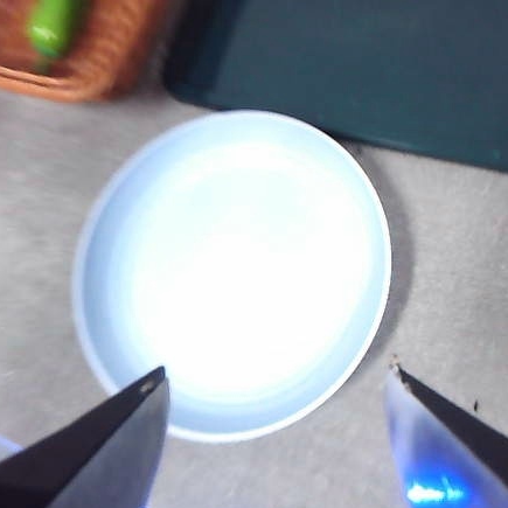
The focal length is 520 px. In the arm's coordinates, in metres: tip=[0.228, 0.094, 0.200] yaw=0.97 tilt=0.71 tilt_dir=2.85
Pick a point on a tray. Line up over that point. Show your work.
Tray: at (385, 70)
Spot straight below the gripper: (359, 425)
Gap right in the image ~ 0.025 m
Gap up in the image ~ 0.215 m
Image right, in the arm's axes = (cos(yaw), sin(yaw)) = (cos(0.97), sin(0.97)) = (0.565, 0.825)
Image up, in the arm's axes = (-sin(yaw), cos(yaw)) = (-0.825, 0.565)
Move = gap right * image right + gap up * image up = 0.025 * (0.565, 0.825) + 0.215 * (-0.825, 0.565) = (-0.163, 0.142) m
Goal = tip + move = (0.228, 0.094) + (-0.163, 0.142) = (0.065, 0.236) m
Distance to move = sqrt((-0.163)**2 + 0.142**2) = 0.216 m
Lined up already (within 0.02 m)? 0.216 >= 0.02, so no
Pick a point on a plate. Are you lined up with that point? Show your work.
Plate: at (105, 339)
Spot straight below the gripper: (359, 425)
Gap right in the image ~ -0.163 m
Gap up in the image ~ 0.053 m
Image right, in the arm's axes = (cos(yaw), sin(yaw)) = (cos(0.97), sin(0.97)) = (0.565, 0.825)
Image up, in the arm's axes = (-sin(yaw), cos(yaw)) = (-0.825, 0.565)
Move = gap right * image right + gap up * image up = -0.163 * (0.565, 0.825) + 0.053 * (-0.825, 0.565) = (-0.136, -0.105) m
Goal = tip + move = (0.228, 0.094) + (-0.136, -0.105) = (0.092, -0.011) m
Distance to move = sqrt((-0.136)**2 + (-0.105)**2) = 0.172 m
Lined up (within 0.02 m)? 0.172 >= 0.02, so no
